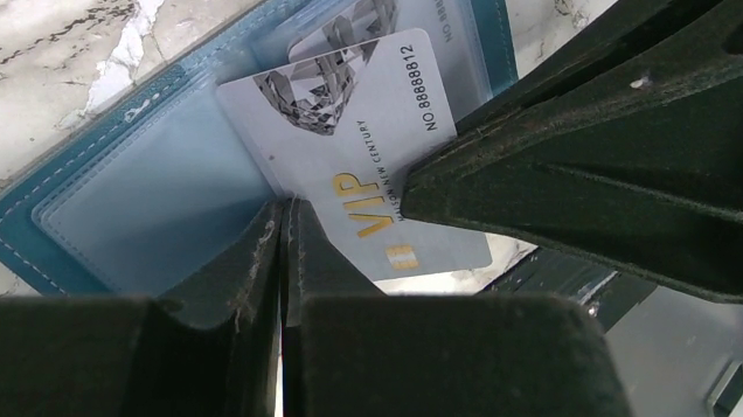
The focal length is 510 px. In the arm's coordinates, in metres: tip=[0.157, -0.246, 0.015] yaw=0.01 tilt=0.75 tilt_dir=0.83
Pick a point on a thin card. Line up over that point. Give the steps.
Thin card: pixel (339, 116)
Going straight down, the gripper lands at: (276, 201)
Offset right in the picture ≈ 0.006 m
Offset up in the picture ≈ 0.032 m
Picture right, in the arm's axes = (cos(yaw), sin(yaw)) = (cos(0.01), sin(0.01)) = (1.000, 0.010)
Picture up, in the arm's axes = (-sin(yaw), cos(yaw)) = (-0.010, 1.000)
Move = offset right × picture right + offset up × picture up = 0.006 × (1.000, 0.010) + 0.032 × (-0.010, 1.000) = (0.006, 0.032) m
Target = tip + move = (0.157, -0.246) + (0.006, 0.032) = (0.163, -0.214) m
Distance to move = √(0.006² + 0.032²) = 0.033 m
Lined up already (within 0.02 m)? 0.033 ≥ 0.02, so no
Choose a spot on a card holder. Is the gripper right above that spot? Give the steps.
Card holder: pixel (137, 201)
Going straight down, the gripper lands at: (276, 201)
Offset right in the picture ≈ -0.042 m
Offset up in the picture ≈ 0.013 m
Picture right, in the arm's axes = (cos(yaw), sin(yaw)) = (cos(0.01), sin(0.01)) = (1.000, 0.010)
Picture up, in the arm's axes = (-sin(yaw), cos(yaw)) = (-0.010, 1.000)
Move = offset right × picture right + offset up × picture up = -0.042 × (1.000, 0.010) + 0.013 × (-0.010, 1.000) = (-0.042, 0.013) m
Target = tip + move = (0.157, -0.246) + (-0.042, 0.013) = (0.115, -0.233) m
Distance to move = √((-0.042)² + 0.013²) = 0.044 m
Lined up (within 0.02 m)? 0.044 ≥ 0.02, so no
